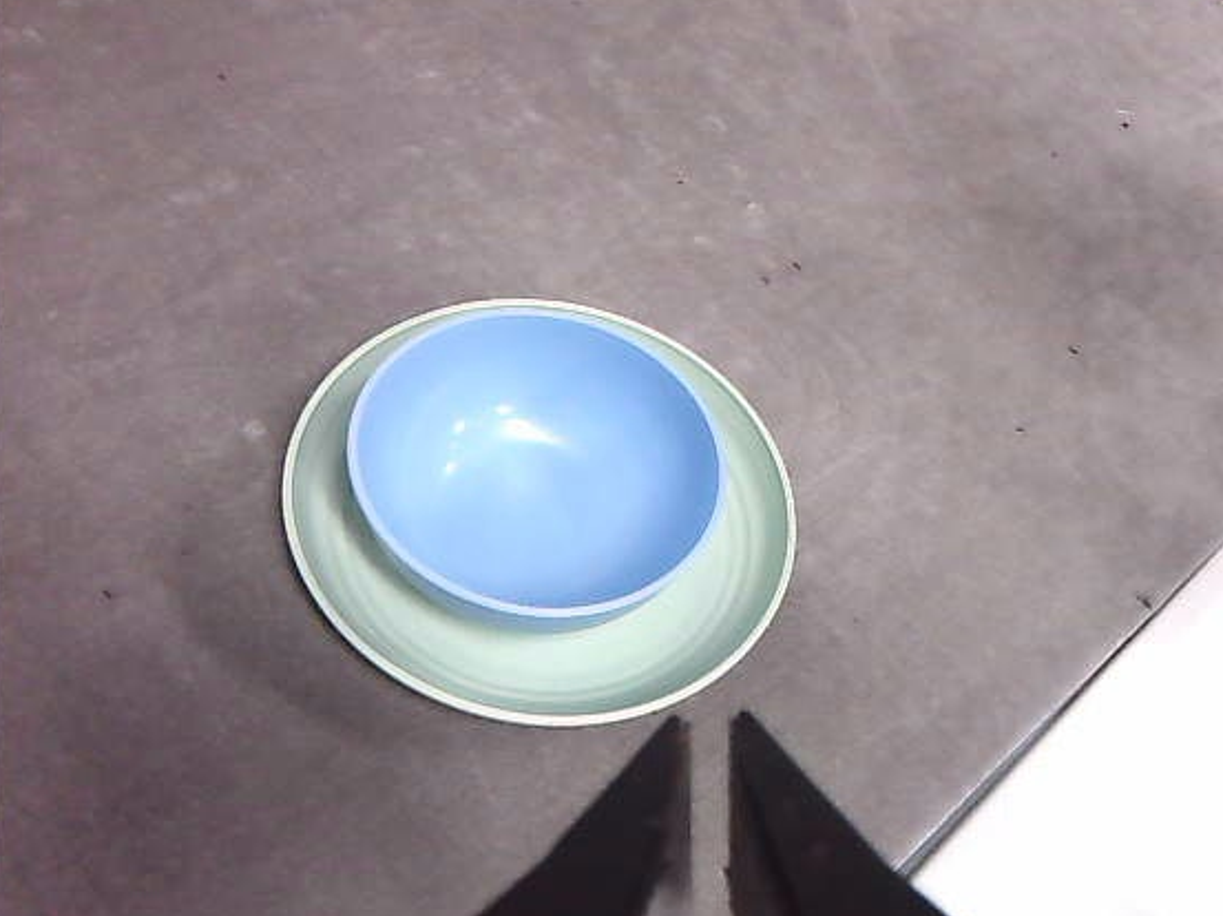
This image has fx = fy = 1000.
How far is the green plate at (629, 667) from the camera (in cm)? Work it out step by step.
Actual span ~ 20.2 cm
Edge pixels: (284, 512), (792, 512)
Span in pixels = 792 - 284 = 508 px
Depth = focal length * actual span / span in pixels = 1000 * 20.2 / 508 = 39.8 cm
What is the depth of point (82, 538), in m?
0.365
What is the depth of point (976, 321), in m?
0.559
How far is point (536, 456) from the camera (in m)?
0.424
